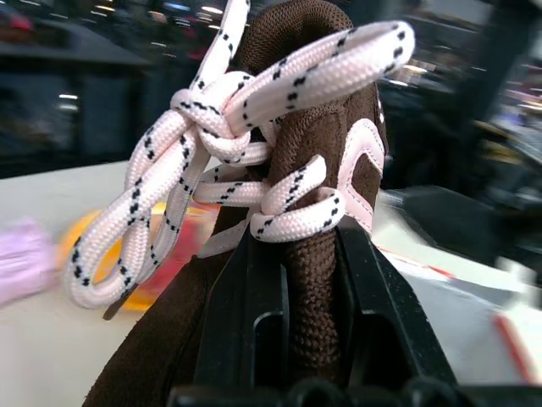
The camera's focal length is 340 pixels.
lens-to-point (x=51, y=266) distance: 32.5 centimeters
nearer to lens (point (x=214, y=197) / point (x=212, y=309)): point (x=212, y=309)
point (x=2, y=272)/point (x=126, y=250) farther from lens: point (x=2, y=272)
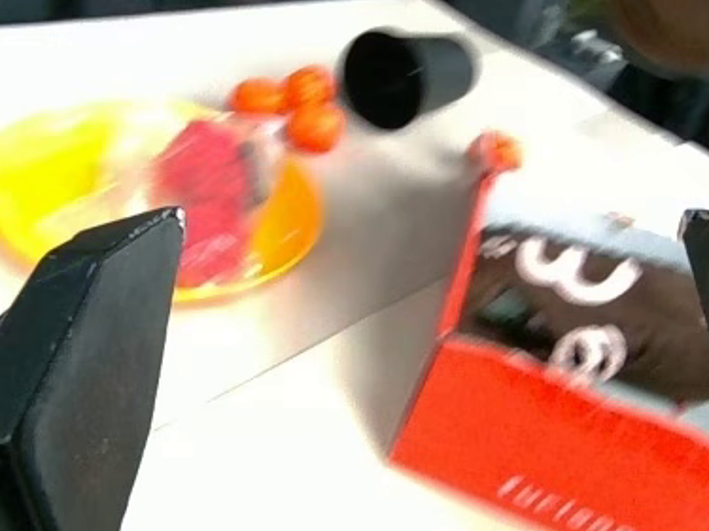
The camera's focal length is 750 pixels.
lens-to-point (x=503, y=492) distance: 30.8 centimeters
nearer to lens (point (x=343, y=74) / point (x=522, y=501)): point (x=522, y=501)
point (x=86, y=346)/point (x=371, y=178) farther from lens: point (x=371, y=178)
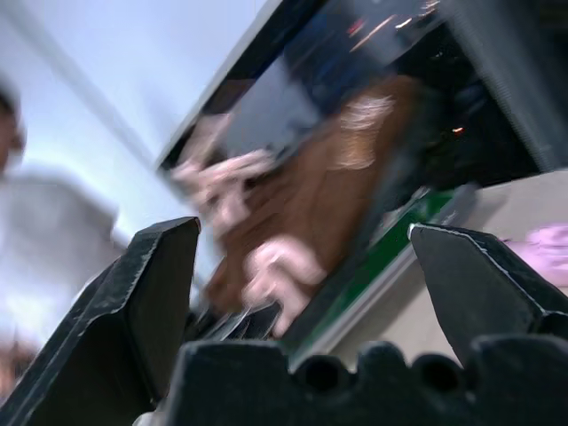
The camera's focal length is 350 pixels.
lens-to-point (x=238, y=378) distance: 4.5 centimeters
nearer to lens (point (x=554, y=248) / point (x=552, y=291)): point (x=552, y=291)
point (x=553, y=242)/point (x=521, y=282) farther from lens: point (x=553, y=242)
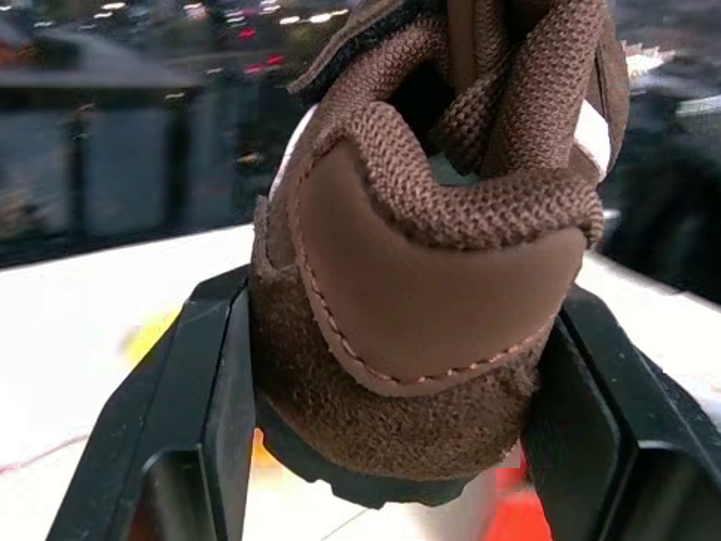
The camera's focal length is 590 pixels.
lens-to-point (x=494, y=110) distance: 7.6 centimeters
